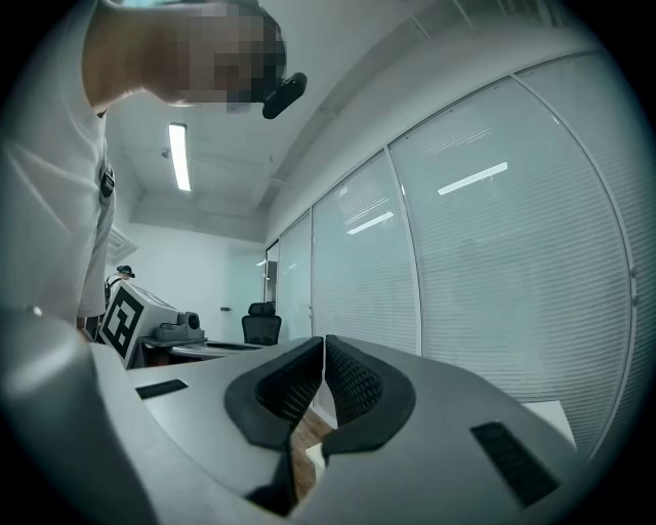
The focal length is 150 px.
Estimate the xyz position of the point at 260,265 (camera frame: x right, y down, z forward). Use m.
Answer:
(-1.464, 0.128, 3.229)

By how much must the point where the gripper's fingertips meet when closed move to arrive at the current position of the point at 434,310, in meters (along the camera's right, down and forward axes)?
(0.558, 0.211, 0.580)

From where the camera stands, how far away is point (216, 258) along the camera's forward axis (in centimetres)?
271.2

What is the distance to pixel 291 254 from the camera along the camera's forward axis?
2146 mm

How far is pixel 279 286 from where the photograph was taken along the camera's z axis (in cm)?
239.7

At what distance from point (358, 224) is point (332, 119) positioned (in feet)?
5.80

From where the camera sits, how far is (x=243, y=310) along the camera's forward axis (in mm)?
2759

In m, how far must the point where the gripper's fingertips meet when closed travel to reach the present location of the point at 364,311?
1.03

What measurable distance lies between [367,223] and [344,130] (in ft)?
4.13

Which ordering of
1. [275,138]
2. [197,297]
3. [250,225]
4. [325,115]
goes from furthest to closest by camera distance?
[250,225] > [197,297] > [275,138] > [325,115]

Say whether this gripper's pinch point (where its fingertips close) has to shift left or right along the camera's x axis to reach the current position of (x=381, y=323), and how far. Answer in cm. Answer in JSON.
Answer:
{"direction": "right", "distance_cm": 35.6}

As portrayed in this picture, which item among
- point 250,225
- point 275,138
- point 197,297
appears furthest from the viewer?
point 250,225

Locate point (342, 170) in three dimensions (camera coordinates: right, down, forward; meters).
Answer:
(0.152, -0.887, 1.421)

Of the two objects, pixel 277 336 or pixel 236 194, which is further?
pixel 236 194

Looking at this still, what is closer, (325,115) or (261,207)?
(325,115)

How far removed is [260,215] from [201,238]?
1448 millimetres

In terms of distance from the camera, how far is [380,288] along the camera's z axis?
0.97 m

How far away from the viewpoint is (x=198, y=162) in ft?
6.36

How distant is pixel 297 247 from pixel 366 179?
1221mm

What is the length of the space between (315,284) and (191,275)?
2.56 m

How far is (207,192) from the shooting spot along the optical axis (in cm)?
265.8

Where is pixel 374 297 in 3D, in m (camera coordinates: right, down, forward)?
(0.316, 0.261, 0.999)

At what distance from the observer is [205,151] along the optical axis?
70.53 inches

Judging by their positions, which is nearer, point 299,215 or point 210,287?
point 299,215

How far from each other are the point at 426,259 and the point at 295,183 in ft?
7.70

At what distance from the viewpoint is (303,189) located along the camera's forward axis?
2.10 metres

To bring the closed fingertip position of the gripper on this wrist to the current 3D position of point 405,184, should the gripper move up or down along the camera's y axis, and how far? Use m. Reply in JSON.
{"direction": "up", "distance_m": 0.548}
